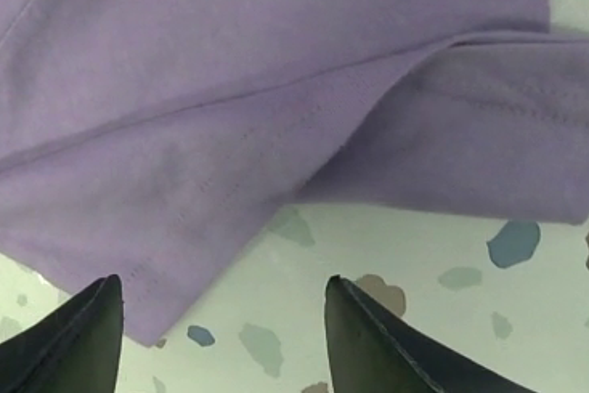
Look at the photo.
If we only count the gripper's forward direction, how far is the lavender cloth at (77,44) from the fingertips?
[1] 7 cm
[2] 14 cm
Answer: 1
Is the lavender cloth leftward or rightward of the gripper?
[1] left
[2] right
Answer: 1
